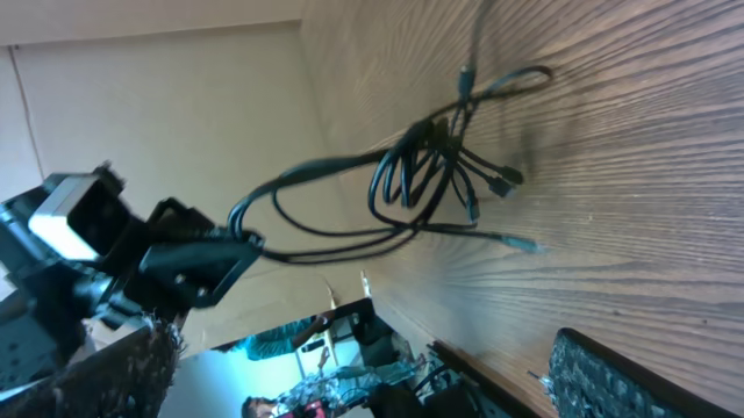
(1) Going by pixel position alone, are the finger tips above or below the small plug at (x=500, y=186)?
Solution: below
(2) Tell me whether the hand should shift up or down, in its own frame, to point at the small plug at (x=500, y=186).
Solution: down
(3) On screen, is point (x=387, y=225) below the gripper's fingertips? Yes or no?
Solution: no
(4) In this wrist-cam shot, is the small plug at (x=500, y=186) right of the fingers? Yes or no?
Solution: yes
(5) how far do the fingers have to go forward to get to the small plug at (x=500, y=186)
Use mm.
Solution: 280 millimeters
